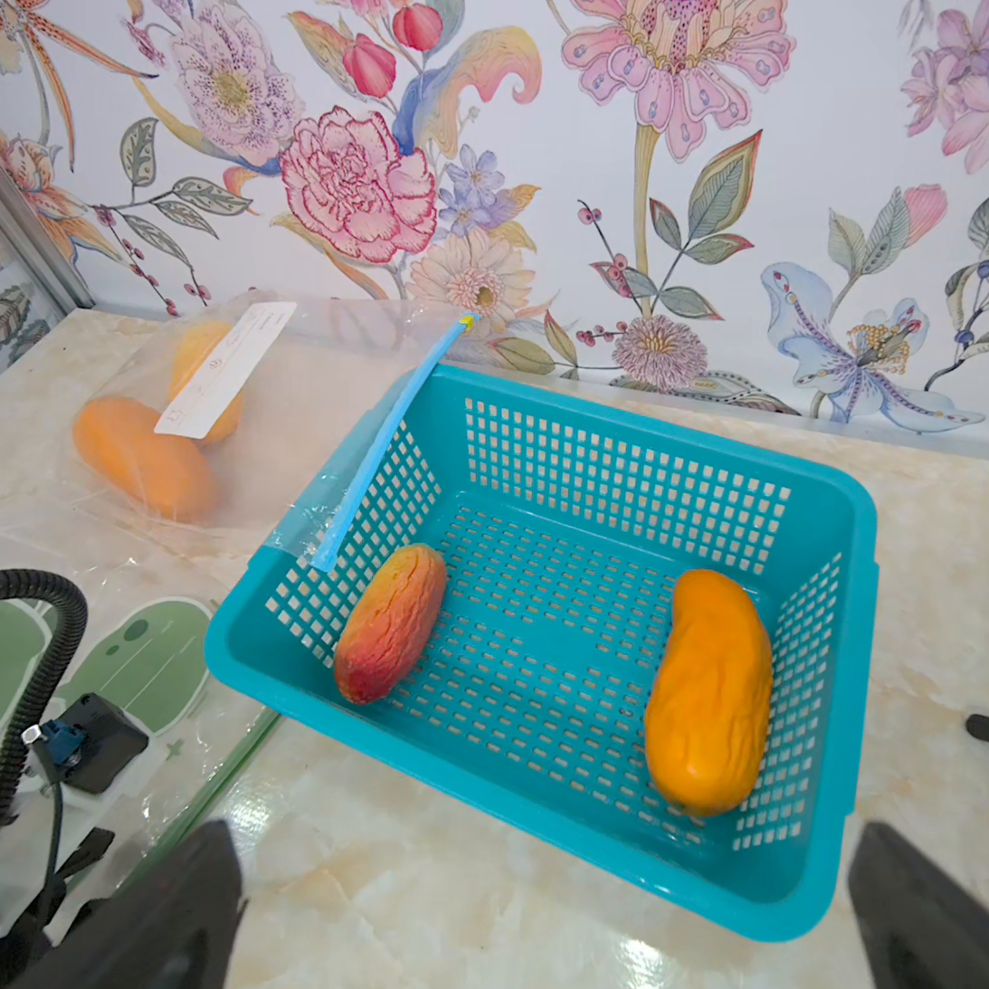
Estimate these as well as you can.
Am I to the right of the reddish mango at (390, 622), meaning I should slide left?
yes
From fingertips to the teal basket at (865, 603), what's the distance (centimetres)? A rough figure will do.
31
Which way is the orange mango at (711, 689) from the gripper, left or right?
right
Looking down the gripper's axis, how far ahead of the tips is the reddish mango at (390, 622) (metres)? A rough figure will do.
0.27
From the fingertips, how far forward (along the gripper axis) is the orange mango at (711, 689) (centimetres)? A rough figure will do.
22
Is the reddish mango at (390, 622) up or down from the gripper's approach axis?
down
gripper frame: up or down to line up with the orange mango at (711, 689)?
down
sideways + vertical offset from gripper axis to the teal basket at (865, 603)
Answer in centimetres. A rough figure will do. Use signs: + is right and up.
(17, -11)
